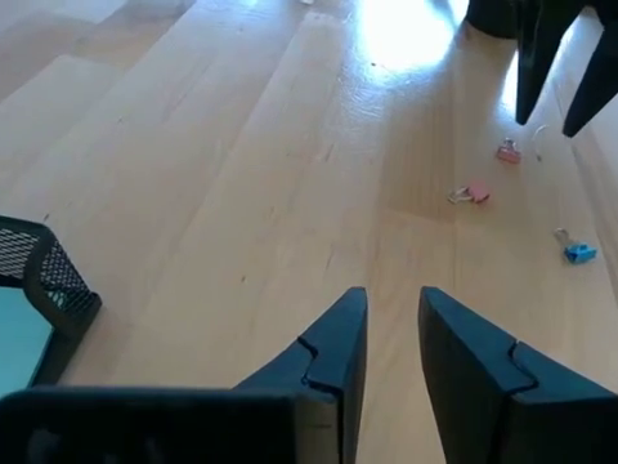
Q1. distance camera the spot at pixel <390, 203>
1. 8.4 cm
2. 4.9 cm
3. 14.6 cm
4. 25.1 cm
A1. 4.

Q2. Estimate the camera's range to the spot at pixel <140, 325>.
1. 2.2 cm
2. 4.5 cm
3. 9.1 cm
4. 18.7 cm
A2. 4.

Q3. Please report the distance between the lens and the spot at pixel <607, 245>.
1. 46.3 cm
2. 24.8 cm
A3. 2.

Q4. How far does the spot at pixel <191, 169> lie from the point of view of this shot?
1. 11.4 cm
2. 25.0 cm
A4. 2.

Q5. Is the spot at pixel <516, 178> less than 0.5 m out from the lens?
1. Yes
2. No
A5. 1.

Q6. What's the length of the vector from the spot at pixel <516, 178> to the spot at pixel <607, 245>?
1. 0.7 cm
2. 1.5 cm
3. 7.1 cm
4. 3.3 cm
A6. 3.

